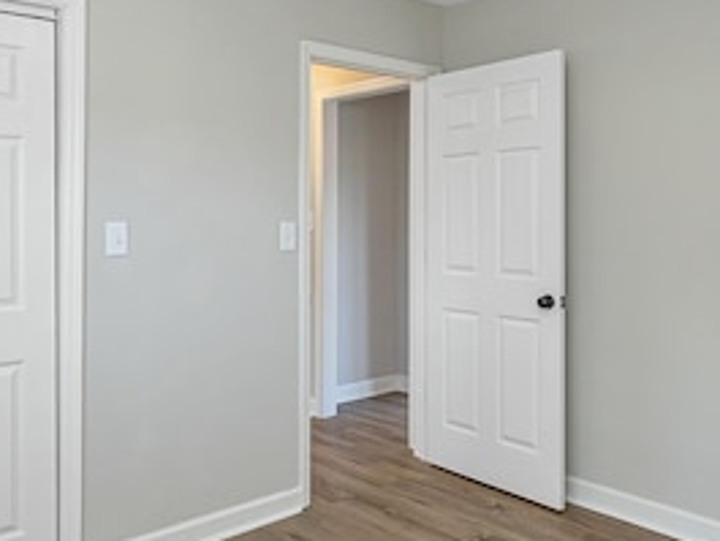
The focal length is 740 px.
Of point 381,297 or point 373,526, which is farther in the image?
point 381,297

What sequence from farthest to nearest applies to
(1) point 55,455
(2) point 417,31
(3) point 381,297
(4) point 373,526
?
1. (3) point 381,297
2. (2) point 417,31
3. (4) point 373,526
4. (1) point 55,455

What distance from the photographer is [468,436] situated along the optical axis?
3.81m

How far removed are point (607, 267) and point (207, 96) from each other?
1.90 m

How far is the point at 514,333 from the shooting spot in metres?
3.57

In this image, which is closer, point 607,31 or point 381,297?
point 607,31

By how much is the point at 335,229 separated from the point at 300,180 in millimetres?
1992

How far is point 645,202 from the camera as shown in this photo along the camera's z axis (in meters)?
3.24

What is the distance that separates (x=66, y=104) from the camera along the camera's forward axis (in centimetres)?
266

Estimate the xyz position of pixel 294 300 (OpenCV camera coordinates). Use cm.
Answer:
(-30, 14, 339)

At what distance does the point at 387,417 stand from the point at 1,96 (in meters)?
3.38

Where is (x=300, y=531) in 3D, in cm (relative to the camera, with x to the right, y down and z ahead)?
(-26, 113, 319)

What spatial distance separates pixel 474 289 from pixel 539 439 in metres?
0.80

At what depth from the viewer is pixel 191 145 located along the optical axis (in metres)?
3.00

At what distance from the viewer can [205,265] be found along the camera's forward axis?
3.06 meters

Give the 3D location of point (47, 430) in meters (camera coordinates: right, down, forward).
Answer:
(-1.13, 0.58, 2.66)

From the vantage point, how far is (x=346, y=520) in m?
3.30

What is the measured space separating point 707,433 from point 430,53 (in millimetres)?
2308

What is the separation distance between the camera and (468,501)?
3551 millimetres

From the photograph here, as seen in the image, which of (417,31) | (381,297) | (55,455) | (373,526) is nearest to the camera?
(55,455)

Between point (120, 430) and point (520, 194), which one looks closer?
point (120, 430)

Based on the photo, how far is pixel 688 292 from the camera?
3101mm

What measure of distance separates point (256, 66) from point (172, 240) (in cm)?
85
